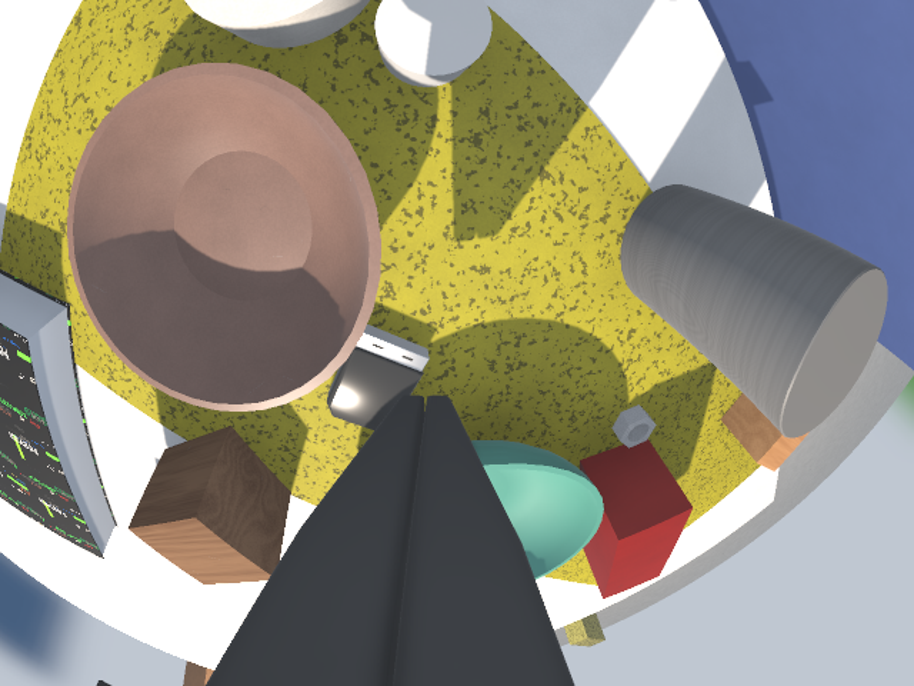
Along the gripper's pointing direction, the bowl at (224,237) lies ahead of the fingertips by 1 inch.
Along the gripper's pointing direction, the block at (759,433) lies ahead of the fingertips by 2 inches.
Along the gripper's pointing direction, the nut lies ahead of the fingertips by 2 inches.
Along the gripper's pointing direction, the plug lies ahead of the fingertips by 1 inch.
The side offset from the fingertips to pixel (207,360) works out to 3 inches left.
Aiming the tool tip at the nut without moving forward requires 4 inches right and 2 inches down.
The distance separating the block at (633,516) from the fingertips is 5 inches.
